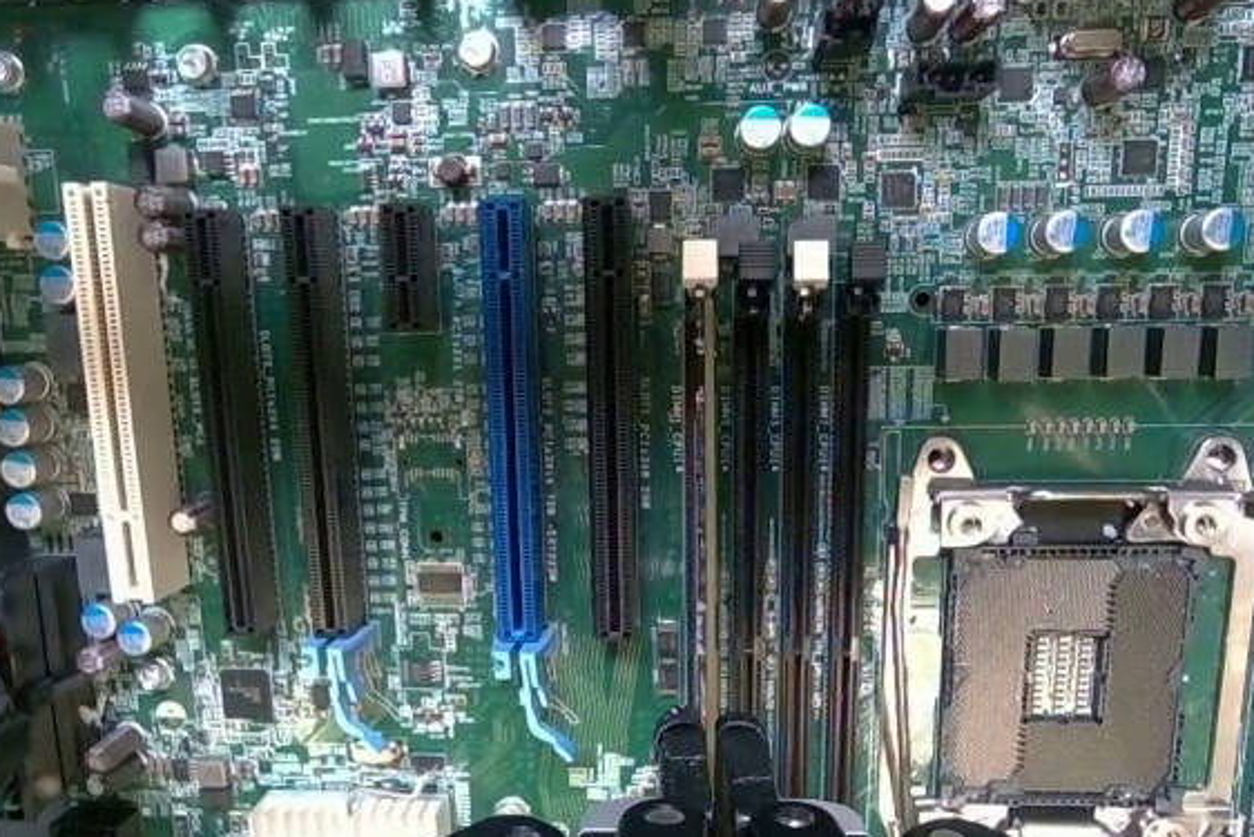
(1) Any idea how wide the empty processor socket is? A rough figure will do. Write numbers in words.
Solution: Forty-eight millimetres.
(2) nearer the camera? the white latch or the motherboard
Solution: The white latch.
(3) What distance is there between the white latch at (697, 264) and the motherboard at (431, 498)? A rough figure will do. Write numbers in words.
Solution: Seventy-six millimetres.
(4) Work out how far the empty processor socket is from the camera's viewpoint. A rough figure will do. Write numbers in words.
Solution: One hundred eighty-six millimetres.
